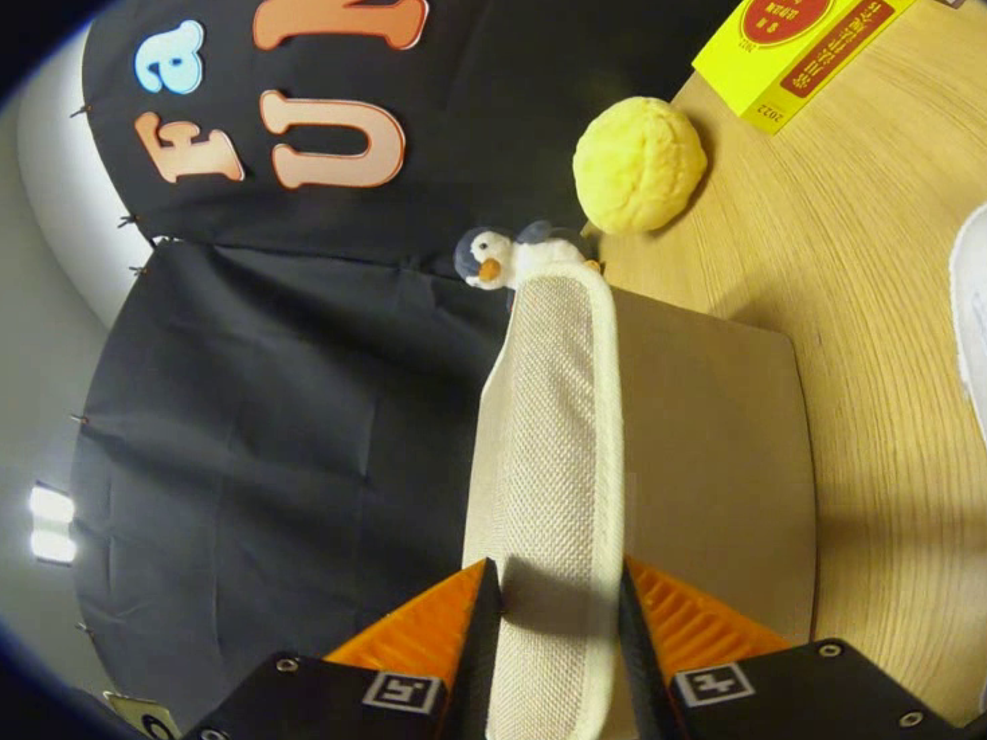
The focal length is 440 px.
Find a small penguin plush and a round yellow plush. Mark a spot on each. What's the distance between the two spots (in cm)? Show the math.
Small penguin plush: at (496, 259), depth ≈ 59.6 cm
Round yellow plush: at (638, 161), depth ≈ 36.0 cm
Difference in the image plane ≈ 16.3 cm
Depth difference = 59.6 - 36.0 = 23.6 cm
Distance = sqrt(difference in the image plane^2 + depth difference^2) = sqrt(16.3^2 + 23.6^2) = 28.7 cm
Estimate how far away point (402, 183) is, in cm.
78.9
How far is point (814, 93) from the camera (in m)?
0.230
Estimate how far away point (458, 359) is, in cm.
114.3
